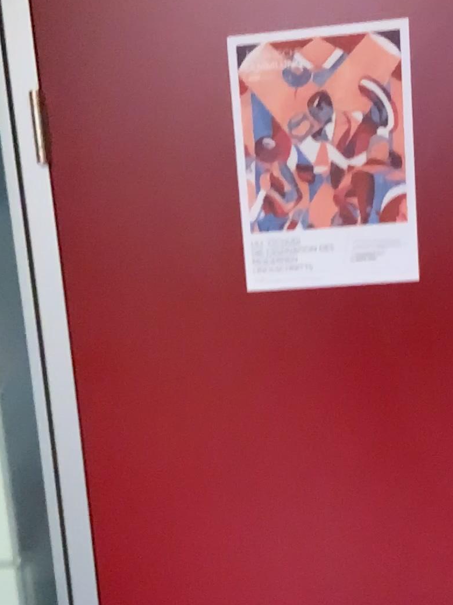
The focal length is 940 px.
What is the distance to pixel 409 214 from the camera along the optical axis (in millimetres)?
1555

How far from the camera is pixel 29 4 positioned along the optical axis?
1.62m

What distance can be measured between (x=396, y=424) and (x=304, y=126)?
53 cm

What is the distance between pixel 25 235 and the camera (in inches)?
66.3

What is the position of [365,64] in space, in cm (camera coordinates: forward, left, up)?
(153, -23, 38)

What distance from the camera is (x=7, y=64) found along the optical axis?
1641 mm

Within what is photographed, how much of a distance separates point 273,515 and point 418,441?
29cm

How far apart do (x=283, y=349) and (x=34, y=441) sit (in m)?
0.55

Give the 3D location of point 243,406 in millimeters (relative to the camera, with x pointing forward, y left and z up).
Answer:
(1656, -31, -184)

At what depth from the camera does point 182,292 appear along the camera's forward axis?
1648 millimetres

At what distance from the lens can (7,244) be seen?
5.76 feet

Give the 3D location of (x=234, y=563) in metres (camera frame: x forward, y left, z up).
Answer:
(1.70, -0.02, -0.48)

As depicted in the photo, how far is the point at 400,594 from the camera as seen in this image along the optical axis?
165 centimetres

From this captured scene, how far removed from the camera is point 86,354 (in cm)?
169

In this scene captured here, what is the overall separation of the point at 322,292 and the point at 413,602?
586mm

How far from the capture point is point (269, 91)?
1.57 meters

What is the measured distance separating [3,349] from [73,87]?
1.77 ft
